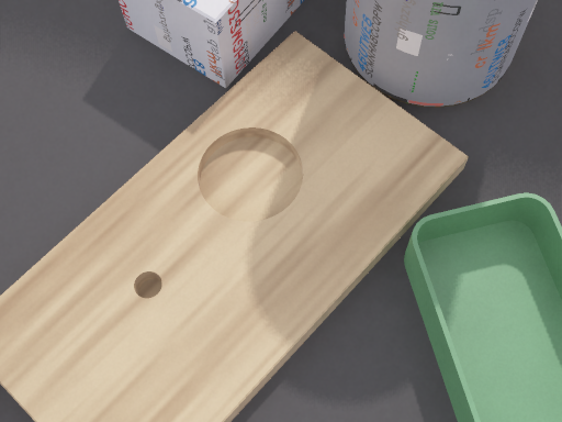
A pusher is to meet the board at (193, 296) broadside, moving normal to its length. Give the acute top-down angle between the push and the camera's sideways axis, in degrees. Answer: 45
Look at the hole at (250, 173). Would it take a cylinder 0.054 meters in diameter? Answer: nope
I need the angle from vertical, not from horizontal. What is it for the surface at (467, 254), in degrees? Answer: 90
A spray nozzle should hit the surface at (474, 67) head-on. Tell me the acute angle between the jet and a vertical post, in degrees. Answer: 90
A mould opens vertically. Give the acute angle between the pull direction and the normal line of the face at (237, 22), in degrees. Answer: 90
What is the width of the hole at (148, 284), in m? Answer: 0.009
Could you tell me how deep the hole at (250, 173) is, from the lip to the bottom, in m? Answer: 0.007
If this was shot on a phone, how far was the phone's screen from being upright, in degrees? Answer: 65
